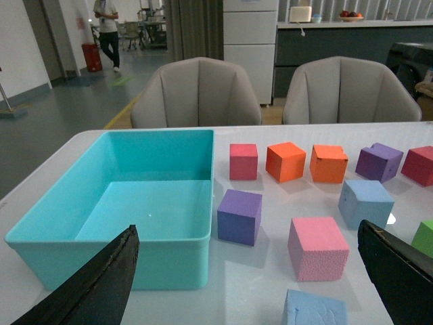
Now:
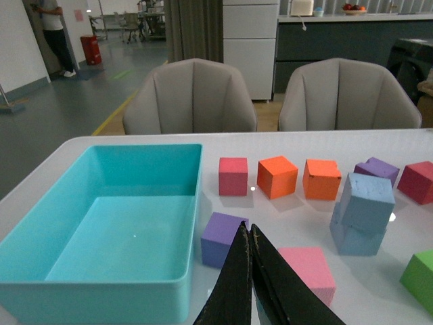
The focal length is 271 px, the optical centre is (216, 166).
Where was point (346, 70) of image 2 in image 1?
[346, 67]
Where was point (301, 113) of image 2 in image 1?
[304, 108]
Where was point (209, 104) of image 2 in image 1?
[214, 101]
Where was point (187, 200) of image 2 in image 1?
[199, 184]
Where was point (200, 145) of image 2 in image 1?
[211, 131]
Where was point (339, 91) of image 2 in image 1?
[341, 87]
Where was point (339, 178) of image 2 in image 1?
[346, 160]
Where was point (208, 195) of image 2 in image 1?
[219, 180]
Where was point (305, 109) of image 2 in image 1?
[308, 105]
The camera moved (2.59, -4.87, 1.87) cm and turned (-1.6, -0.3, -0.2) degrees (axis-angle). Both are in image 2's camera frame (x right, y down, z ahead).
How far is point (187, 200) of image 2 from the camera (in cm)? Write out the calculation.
In image 1: (199, 184)
Lens distortion: small
With the camera's turn undone = (199, 184) rotated by (1.6, 0.3, 0.2) degrees = (200, 176)
Disparity in y = 176 - 200 = -24 px
Pixels from centre = 176 - 166 = 10 px
Depth = (focal length * move down - pixels from centre * move ahead) / disparity = (271 * (-4.87) - 10 * 1.87) / (-24) = (-1319.77 - 18.7) / (-24) = -1338.47 / (-24) = 55.8 cm
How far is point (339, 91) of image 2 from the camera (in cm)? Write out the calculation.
In image 1: (341, 87)
Lens distortion: small
With the camera's turn undone = (341, 87) rotated by (1.6, 0.3, 0.2) degrees = (344, 79)
Disparity in y = 79 - 91 = -12 px
Pixels from centre = 79 - 166 = -87 px
Depth = (focal length * move down - pixels from centre * move ahead) / disparity = (271 * (-4.87) - (-87) * 1.87) / (-12) = (-1319.77 - (-162.69)) / (-12) = -1157.08 / (-12) = 96.4 cm
